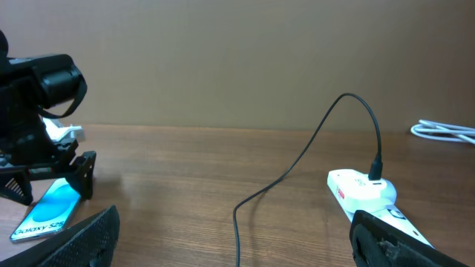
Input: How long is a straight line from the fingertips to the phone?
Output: 38.4cm
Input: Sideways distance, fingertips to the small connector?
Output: right: 19.6cm
